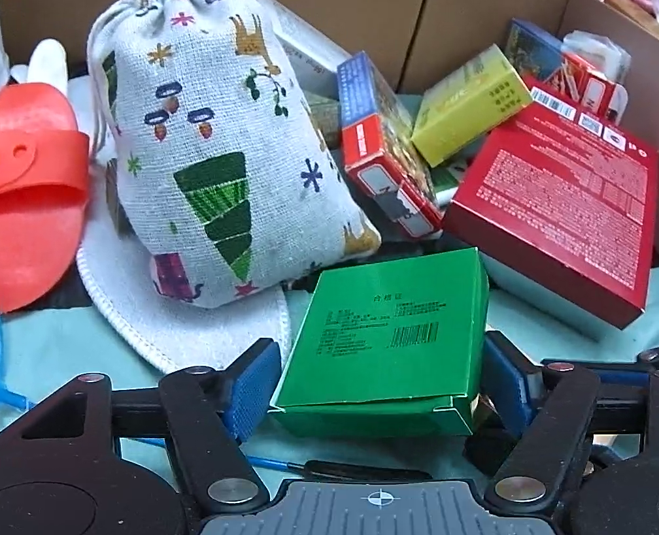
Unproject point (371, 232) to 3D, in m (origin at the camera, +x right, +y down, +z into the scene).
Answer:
(0.017, -0.015, 0.206)

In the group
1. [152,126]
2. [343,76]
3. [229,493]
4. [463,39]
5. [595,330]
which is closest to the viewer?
[229,493]

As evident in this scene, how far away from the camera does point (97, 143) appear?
196 mm

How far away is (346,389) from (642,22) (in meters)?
0.299

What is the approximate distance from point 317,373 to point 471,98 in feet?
0.534

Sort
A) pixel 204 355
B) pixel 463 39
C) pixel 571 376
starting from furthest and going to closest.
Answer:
pixel 463 39
pixel 204 355
pixel 571 376

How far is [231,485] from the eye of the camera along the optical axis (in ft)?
0.216

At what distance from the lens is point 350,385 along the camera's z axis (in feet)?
0.433

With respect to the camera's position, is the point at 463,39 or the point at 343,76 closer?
the point at 343,76

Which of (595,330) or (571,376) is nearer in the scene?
(571,376)

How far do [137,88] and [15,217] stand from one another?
0.264 feet

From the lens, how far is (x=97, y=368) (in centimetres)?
15.9

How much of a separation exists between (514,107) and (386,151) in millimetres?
80

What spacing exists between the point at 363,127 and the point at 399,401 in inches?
5.00

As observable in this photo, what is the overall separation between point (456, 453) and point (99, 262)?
15.1 cm

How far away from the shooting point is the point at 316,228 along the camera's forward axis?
0.585ft

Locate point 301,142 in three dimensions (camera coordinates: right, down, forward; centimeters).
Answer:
(-1.1, -4.5, 17.2)

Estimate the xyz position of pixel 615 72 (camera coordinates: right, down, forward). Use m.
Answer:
(0.181, -0.123, 0.255)

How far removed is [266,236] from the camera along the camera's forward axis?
164 millimetres

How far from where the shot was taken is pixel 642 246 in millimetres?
200

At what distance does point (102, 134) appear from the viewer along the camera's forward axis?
0.639 ft

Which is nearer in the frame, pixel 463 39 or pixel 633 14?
pixel 633 14

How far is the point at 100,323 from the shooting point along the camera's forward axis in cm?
17.2
